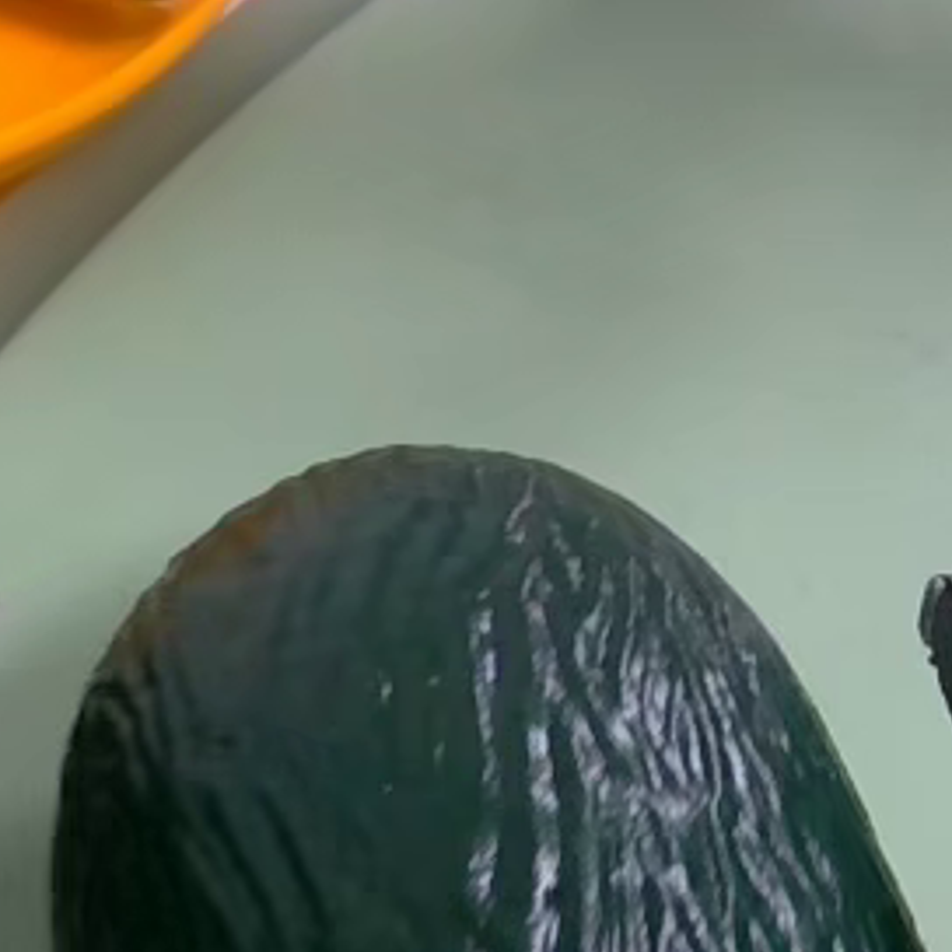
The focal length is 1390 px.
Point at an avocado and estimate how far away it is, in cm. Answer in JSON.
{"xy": [512, 887], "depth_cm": 7.9}
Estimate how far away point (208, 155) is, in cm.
18.3
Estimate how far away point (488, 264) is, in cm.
17.8
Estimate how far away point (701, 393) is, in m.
0.169
